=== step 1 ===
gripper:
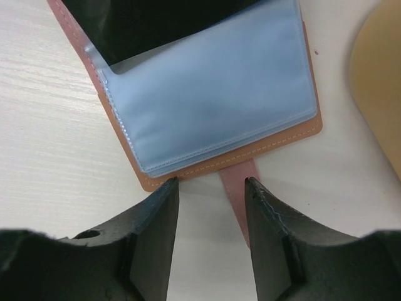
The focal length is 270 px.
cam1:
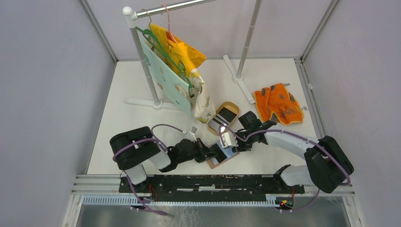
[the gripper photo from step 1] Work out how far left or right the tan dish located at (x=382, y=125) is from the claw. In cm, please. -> 8.5 centimetres right
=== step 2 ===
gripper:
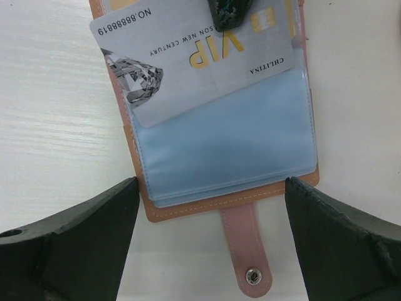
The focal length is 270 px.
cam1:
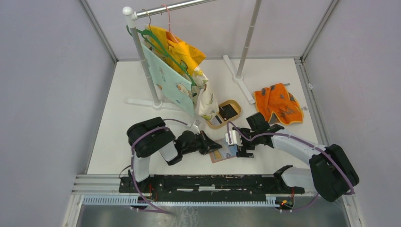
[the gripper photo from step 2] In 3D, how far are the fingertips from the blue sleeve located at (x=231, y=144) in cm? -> 2.4 centimetres
